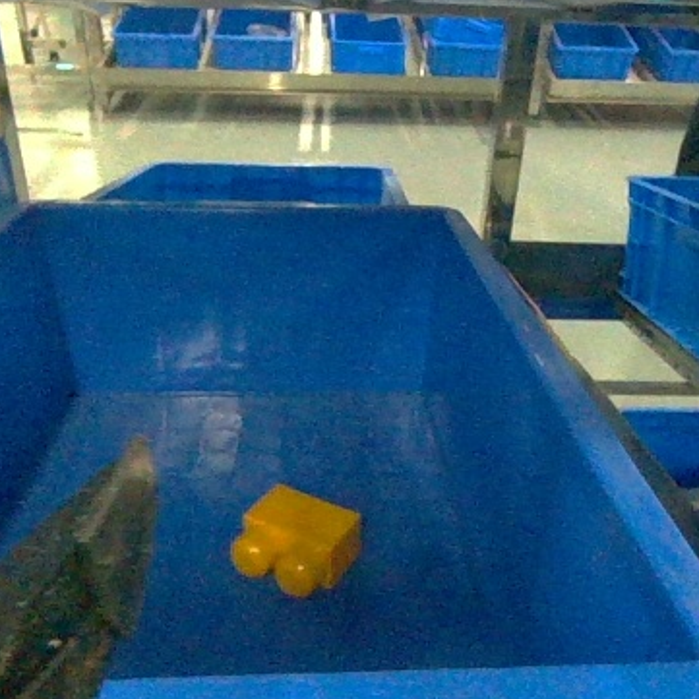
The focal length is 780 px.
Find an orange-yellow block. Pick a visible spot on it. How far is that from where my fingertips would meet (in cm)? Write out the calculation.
Where the fingertips would meet: pixel (443, 487), depth ≈ 10.0 cm
Orange-yellow block: pixel (299, 539), depth ≈ 46.5 cm
Ahead = object depth - fingertip depth = 46.5 - 10.0 = 36.5 cm
Right of the fingertips ≈ -5.4 cm
Down from the fingertips ≈ 11.4 cm
Straight-line distance = √(ahead² + right² + down²) = √(36.5² + (-5.4)² + 11.4²) = 38.6 cm
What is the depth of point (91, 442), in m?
0.611
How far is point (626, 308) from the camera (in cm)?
110.7
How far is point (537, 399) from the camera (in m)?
0.372
